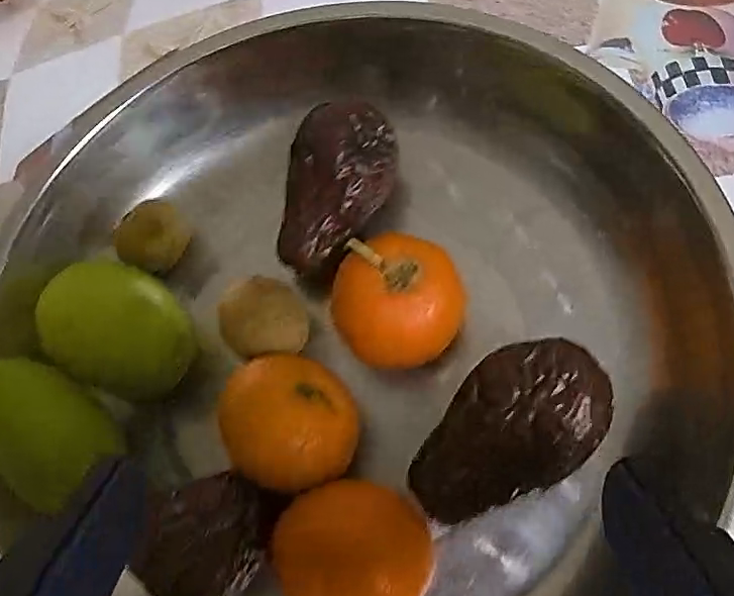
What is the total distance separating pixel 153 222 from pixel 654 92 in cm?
18.4

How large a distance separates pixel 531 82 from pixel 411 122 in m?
0.045

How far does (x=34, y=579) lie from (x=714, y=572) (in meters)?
0.095

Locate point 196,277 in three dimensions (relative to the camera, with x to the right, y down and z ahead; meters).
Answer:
(-0.058, -0.007, 0.207)

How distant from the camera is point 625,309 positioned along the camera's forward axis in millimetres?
174

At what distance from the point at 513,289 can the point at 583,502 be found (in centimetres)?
6.7

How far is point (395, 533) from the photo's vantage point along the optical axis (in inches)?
5.39

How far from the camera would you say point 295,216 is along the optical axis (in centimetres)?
18.4

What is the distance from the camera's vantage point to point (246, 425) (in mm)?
152

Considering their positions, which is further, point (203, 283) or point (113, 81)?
point (113, 81)

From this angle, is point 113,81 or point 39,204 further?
point 113,81

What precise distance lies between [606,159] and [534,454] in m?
0.093

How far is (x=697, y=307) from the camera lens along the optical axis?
0.154 meters

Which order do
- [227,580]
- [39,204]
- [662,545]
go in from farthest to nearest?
[39,204] > [227,580] > [662,545]

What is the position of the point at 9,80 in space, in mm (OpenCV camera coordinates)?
(-181, -110, 262)

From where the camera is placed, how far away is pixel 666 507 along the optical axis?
0.087 m

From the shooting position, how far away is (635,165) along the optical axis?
0.168 meters

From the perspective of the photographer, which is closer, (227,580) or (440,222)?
(227,580)

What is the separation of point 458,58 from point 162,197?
0.116m

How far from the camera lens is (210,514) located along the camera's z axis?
15.0 centimetres

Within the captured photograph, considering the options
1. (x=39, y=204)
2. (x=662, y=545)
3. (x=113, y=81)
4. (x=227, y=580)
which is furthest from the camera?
(x=113, y=81)

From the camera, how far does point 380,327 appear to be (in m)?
0.161

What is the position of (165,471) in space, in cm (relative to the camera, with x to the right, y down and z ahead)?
(-6.4, 5.5, 18.3)
